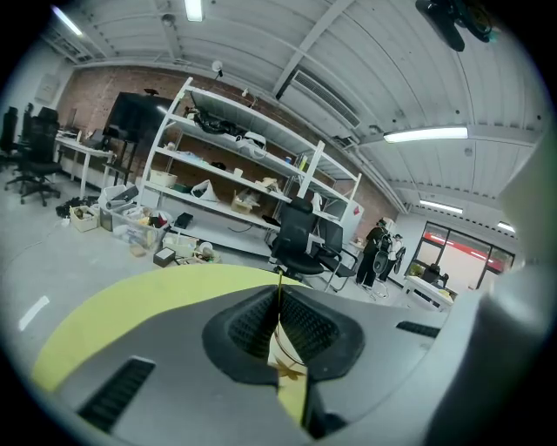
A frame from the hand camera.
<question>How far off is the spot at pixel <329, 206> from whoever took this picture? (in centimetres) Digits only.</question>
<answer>302.5</answer>
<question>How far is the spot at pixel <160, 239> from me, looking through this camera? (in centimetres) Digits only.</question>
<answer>127.2</answer>
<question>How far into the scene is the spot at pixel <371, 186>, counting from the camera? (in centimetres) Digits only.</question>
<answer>372.6</answer>
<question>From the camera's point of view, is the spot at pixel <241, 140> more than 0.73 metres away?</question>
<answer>yes</answer>
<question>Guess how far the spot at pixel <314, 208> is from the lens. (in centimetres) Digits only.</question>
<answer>232.0</answer>
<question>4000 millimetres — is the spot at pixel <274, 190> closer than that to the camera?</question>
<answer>yes</answer>
